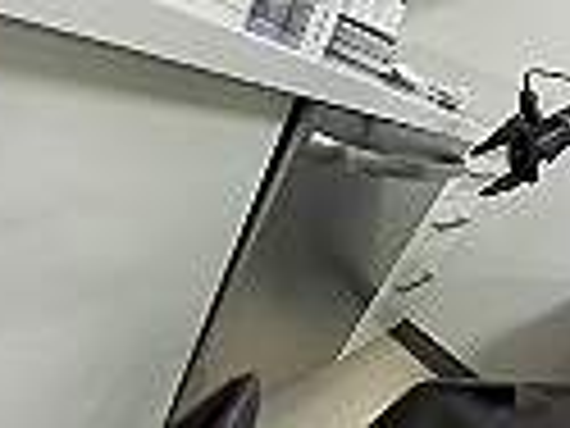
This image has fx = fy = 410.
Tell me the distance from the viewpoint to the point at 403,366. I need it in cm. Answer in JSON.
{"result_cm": 151.2}
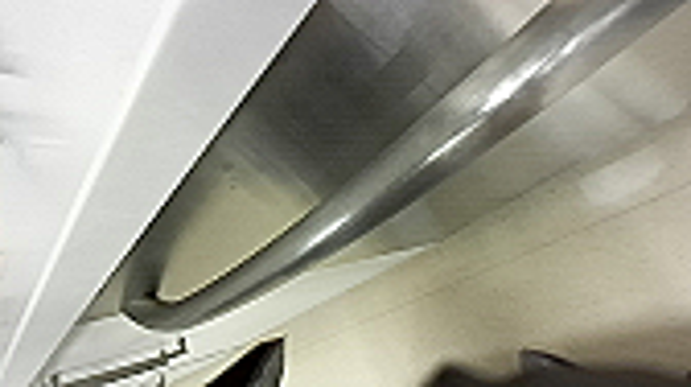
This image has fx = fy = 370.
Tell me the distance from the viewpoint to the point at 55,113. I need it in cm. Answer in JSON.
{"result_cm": 16.4}
